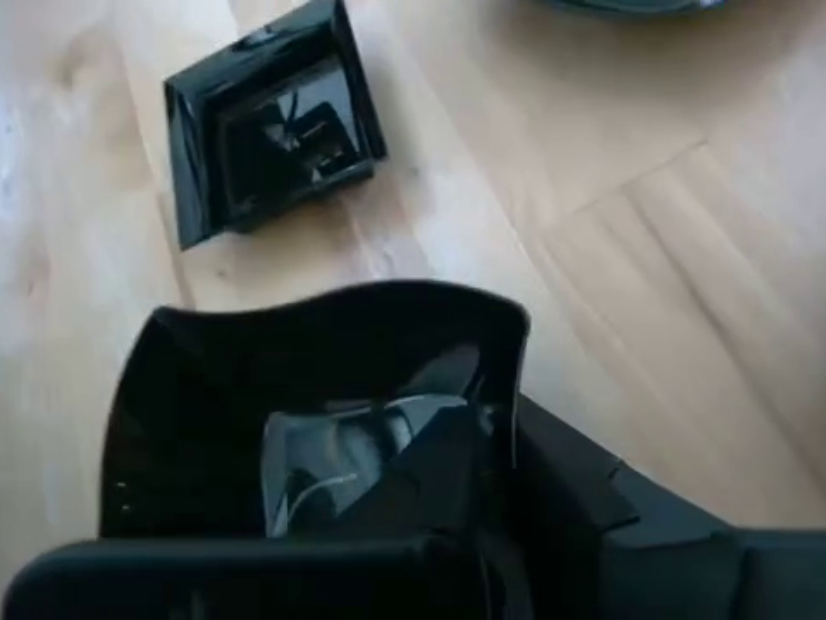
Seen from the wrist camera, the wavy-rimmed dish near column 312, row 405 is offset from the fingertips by four centimetres to the left.
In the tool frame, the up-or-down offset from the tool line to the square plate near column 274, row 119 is five centimetres up.
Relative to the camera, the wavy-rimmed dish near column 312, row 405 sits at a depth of twelve centimetres.
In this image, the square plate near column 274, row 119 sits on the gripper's left.
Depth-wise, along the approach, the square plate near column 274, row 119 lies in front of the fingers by eight centimetres.
